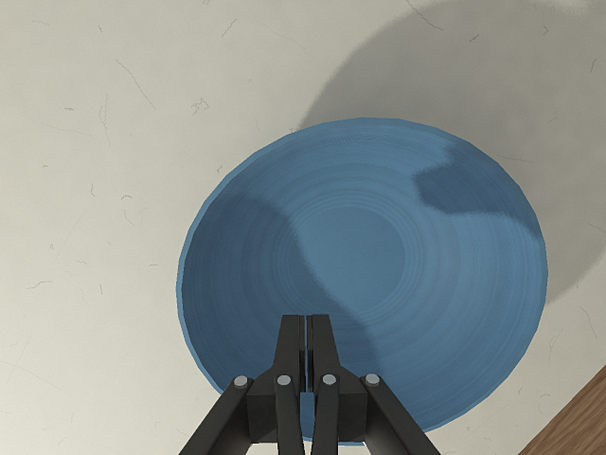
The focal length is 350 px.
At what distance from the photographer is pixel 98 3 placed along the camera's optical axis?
198mm

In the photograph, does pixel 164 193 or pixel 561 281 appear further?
pixel 561 281

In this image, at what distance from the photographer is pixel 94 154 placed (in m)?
0.225

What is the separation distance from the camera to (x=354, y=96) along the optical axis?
21.4cm

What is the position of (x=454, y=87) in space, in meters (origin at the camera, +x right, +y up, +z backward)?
(0.091, 0.084, -0.212)

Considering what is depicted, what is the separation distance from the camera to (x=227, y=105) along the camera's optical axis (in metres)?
0.215

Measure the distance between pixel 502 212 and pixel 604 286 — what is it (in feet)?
0.460

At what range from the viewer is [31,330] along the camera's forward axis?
0.878ft

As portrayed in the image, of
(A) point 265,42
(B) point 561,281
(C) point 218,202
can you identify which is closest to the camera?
(C) point 218,202

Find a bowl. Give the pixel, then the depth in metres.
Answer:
[370, 259], 0.244 metres

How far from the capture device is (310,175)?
8.32 inches

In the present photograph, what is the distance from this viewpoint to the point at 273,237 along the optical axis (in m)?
0.235

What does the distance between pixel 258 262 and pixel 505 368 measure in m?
0.161

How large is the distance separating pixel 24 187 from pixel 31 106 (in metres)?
0.053

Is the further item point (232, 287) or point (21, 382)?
point (21, 382)

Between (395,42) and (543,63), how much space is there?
0.293ft

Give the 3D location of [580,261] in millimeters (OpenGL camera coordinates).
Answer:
(196, -24, -249)

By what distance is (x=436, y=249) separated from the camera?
0.234m
